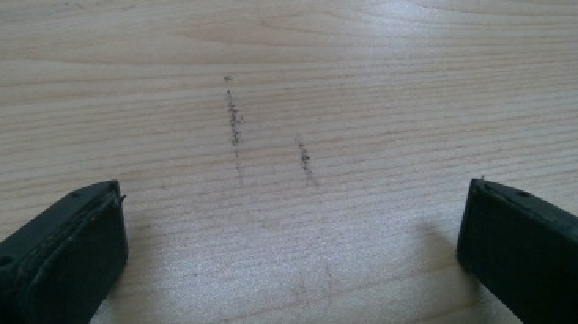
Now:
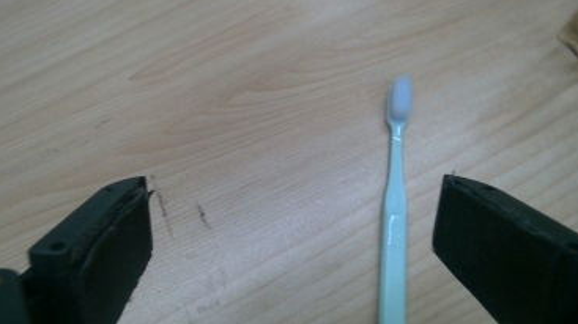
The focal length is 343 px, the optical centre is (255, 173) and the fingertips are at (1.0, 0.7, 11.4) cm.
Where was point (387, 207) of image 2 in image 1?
out of view
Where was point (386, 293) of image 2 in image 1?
out of view
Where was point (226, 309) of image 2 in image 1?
out of view
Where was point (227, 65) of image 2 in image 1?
out of view
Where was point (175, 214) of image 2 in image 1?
[255, 145]
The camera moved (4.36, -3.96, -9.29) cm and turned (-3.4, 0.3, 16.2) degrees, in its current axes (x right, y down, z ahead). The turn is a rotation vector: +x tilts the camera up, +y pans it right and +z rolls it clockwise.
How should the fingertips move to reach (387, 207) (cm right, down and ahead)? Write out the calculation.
Match in image 1: out of view, so can't triangulate
Estimated depth ≈ 18.6 cm
Right of the camera = (x − centre x) × depth / focal length = (387 − 255) × 18.6 / 343 = 7.2 cm
Down from the camera = (y − centre y) × depth / focal length = (207 − 173) × 18.6 / 343 = 1.8 cm
Offset = (right, down, depth) − fingertips = (7.2, 1.8, 18.6) − (1.0, 0.7, 11.4) = (6.2, 1.1, 7.2) cm
Would closing now pinch that exact spot? no
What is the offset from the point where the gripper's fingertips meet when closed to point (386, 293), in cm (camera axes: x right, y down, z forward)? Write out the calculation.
Match in image 1: out of view, so can't triangulate
Estimated depth ≈ 16.9 cm
Right of the camera = (x − centre x) × depth / focal length = (386 − 255) × 16.9 / 343 = 6.5 cm
Down from the camera = (y − centre y) × depth / focal length = (293 − 173) × 16.9 / 343 = 5.9 cm
Offset = (right, down, depth) − fingertips = (6.5, 5.9, 16.9) − (1.0, 0.7, 11.4) = (5.5, 5.2, 5.5) cm
Would closing now pinch that exact spot? no
